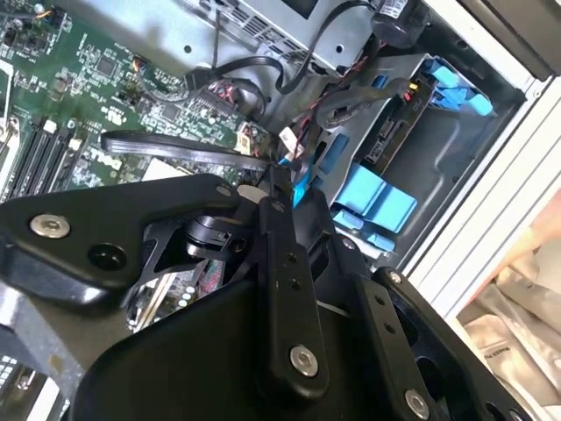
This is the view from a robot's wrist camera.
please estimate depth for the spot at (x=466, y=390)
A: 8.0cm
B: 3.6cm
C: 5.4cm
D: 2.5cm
A
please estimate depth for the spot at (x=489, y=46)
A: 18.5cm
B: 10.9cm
A
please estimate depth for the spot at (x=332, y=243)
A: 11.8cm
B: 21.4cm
A
